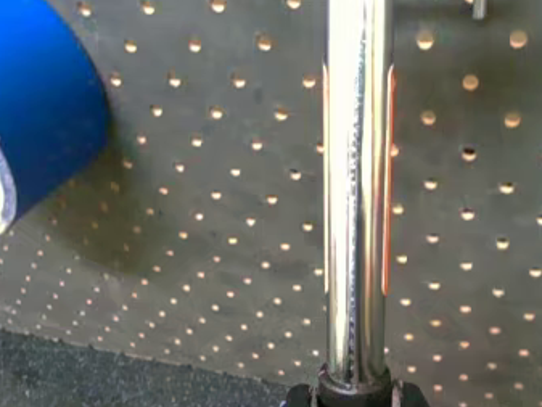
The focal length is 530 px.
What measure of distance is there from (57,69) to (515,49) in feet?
0.499

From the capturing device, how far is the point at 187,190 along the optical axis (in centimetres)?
23.6

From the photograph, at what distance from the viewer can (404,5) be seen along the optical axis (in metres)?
0.148

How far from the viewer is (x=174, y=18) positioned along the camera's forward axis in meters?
0.184

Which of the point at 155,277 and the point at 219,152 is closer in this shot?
the point at 219,152

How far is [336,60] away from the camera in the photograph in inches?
2.70

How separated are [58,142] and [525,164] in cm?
16.2

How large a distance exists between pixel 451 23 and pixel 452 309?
12.4cm

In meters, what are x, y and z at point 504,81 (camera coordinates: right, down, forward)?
(0.068, -0.036, 0.148)

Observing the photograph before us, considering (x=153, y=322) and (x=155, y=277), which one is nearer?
(x=155, y=277)

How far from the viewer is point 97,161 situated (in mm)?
247

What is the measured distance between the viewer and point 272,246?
238mm

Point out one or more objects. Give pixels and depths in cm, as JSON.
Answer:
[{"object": "chrome hammer shaft", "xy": [356, 179], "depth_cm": 7.2}, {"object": "blue tape", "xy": [36, 66], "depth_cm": 19.1}]

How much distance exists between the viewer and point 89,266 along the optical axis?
0.309m

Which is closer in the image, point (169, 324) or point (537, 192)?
point (537, 192)

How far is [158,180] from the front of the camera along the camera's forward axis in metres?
0.239

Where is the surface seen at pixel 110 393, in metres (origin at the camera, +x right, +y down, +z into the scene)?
(-0.100, 0.121, 0.346)

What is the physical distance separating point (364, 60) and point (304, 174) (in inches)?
5.39
